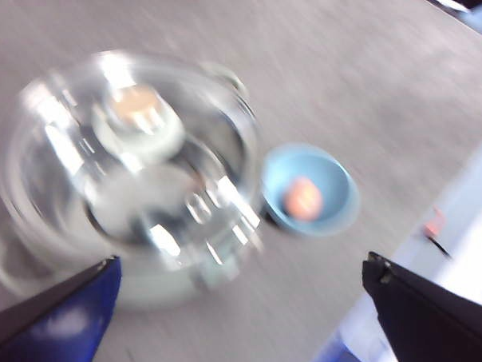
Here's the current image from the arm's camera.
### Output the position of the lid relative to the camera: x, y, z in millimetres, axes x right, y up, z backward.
(-85, -2, -434)

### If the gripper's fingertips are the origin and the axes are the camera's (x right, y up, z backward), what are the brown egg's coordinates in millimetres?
(76, 18, -332)

